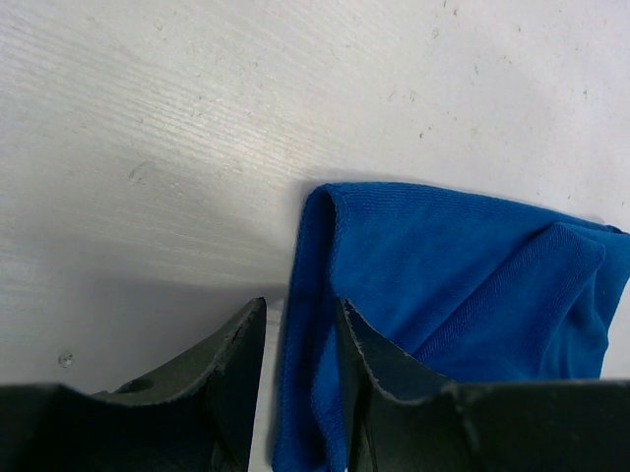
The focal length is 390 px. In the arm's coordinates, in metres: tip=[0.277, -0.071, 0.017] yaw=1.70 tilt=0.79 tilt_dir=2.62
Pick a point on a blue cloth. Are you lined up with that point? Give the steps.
Blue cloth: pixel (493, 289)
Spot straight below the gripper: (292, 297)
Error right in the picture ≈ 0.127 m
Error up in the picture ≈ -0.021 m (measured in the arm's xy plane; from this camera angle, the point appears above the landing spot)
Picture right, in the arm's axes = (cos(yaw), sin(yaw)) = (cos(1.70), sin(1.70)) = (-0.129, 0.992)
Picture up, in the arm's axes = (-sin(yaw), cos(yaw)) = (-0.992, -0.129)
Move = error right × picture right + error up × picture up = 0.127 × (-0.129, 0.992) + (-0.021) × (-0.992, -0.129) = (0.004, 0.129) m
Target = tip + move = (0.277, -0.071) + (0.004, 0.129) = (0.281, 0.058) m
Distance to move = √(0.004² + 0.129²) = 0.129 m
Lined up (within 0.02 m)? 0.129 ≥ 0.02, so no
